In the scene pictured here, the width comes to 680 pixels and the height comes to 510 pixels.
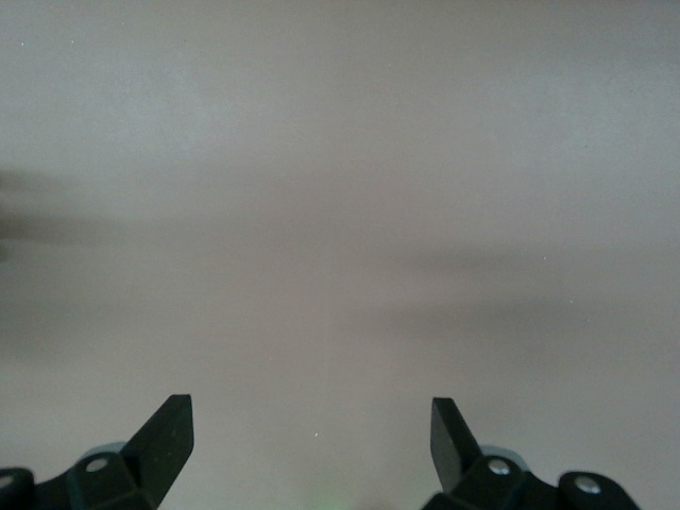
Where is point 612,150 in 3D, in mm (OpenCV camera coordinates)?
(362, -143, 547)

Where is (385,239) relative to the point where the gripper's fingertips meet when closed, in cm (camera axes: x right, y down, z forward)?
(6.9, -8.3, 39.9)

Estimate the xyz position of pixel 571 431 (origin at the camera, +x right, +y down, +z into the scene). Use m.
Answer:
(0.359, 0.276, 0.640)

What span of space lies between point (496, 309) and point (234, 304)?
374mm

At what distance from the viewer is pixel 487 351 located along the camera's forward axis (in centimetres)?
60.5

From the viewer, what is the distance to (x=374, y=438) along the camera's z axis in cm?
63.1

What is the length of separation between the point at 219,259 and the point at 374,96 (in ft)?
0.977

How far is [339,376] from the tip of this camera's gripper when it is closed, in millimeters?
458

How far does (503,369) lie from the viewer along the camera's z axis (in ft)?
2.009

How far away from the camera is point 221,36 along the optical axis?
1.644 ft

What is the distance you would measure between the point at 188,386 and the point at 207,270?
0.592 feet

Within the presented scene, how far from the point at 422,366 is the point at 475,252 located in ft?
0.603

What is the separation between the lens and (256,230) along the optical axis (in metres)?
0.554

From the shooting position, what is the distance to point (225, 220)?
0.550 metres

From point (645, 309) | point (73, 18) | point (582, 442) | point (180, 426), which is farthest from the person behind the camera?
point (582, 442)

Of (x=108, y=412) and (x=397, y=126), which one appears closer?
(x=397, y=126)

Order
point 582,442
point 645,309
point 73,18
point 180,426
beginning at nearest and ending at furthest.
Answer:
point 180,426, point 73,18, point 645,309, point 582,442

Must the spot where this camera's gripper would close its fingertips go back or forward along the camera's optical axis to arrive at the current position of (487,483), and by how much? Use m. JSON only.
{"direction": "back", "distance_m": 0.066}

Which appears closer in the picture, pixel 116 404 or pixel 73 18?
pixel 73 18

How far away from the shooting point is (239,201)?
0.545 metres

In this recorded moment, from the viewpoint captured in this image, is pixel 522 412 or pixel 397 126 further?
pixel 522 412

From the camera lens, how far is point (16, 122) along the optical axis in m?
0.515

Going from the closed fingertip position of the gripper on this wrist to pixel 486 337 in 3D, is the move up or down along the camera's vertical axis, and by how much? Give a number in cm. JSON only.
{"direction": "down", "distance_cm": 5.8}

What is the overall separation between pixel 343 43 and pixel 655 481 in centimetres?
82.5

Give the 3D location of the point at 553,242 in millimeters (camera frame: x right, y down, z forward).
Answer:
(294, -19, 572)

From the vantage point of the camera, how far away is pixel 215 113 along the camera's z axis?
0.520 meters

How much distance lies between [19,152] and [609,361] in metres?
0.873
